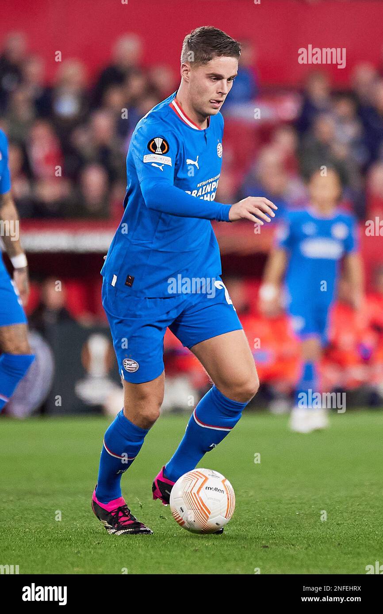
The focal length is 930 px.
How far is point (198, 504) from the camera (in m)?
3.965
